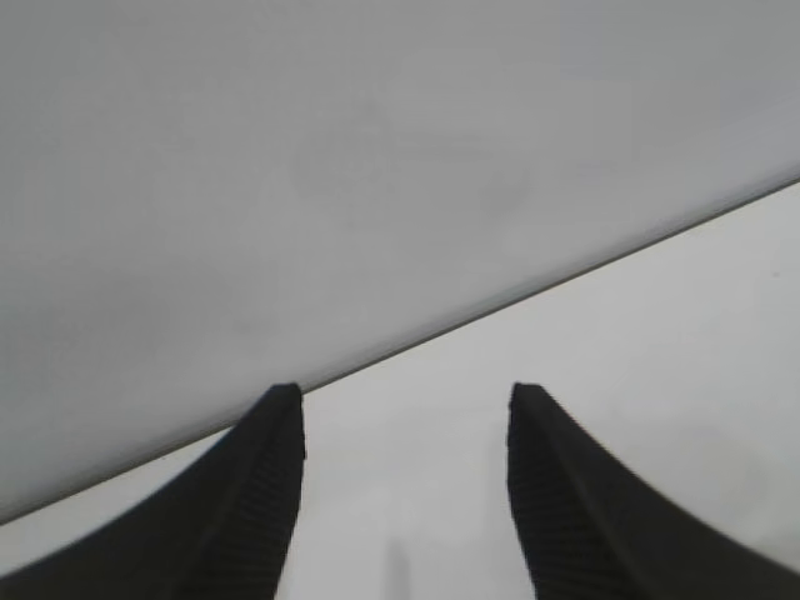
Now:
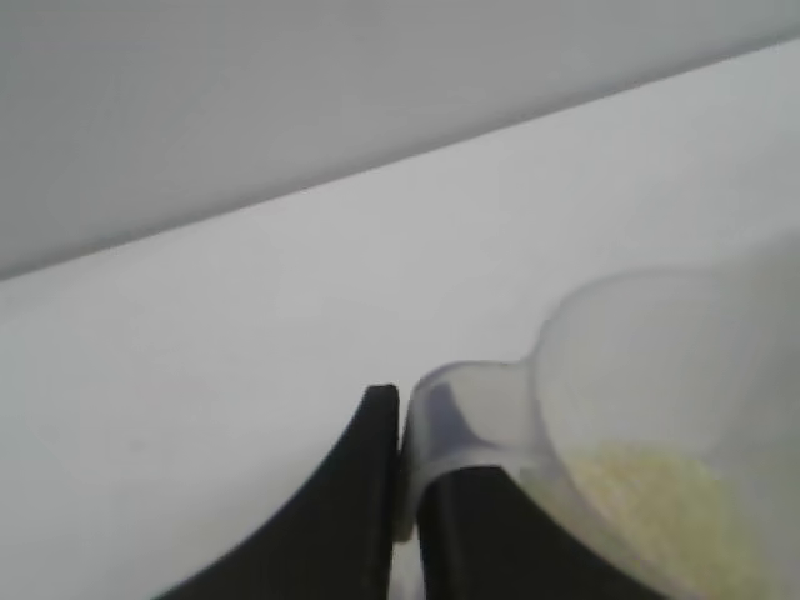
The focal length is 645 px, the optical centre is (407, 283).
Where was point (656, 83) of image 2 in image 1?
[546, 300]
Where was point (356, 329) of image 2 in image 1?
out of view
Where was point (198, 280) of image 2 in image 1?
out of view
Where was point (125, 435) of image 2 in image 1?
out of view
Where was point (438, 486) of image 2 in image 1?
on the gripper
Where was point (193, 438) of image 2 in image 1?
out of view
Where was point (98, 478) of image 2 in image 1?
out of view
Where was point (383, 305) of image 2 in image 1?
out of view
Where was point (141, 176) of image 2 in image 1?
out of view
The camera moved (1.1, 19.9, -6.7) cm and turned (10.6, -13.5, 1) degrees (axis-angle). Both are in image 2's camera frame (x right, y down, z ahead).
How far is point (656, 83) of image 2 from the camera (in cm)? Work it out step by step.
In image 1: (546, 300)
Lens distortion: small
Corrected for the turn = (546, 300) rotated by (-10.6, 13.5, -1) degrees = (724, 425)
Disparity in y = 425 - 83 = 342 px
Pixels from centre = 425 - 283 = 142 px
Depth = (focal length * move down - pixels from centre * move ahead) / disparity = (645 * 19.9 - 142 * (-6.7)) / 342 = (12835.5 - (-951.4)) / 342 = 13786.9 / 342 = 40.3 cm
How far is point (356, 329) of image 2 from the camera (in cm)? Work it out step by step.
In image 1: out of view, so can't triangulate
Depth: about 27.5 cm
